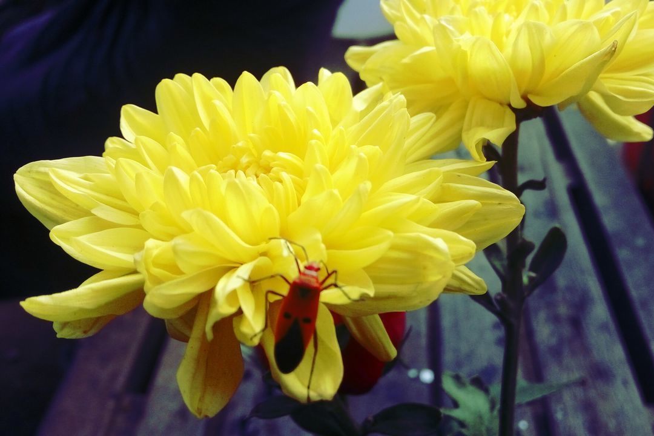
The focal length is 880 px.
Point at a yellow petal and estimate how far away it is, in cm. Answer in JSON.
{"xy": [91, 298], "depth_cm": 11.8}
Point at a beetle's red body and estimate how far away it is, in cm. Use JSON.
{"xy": [298, 318], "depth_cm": 10.9}
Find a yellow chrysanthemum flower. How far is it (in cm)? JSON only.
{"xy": [251, 195], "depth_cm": 12.0}
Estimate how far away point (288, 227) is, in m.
0.126
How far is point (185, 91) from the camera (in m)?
0.139
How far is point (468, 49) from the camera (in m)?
0.137
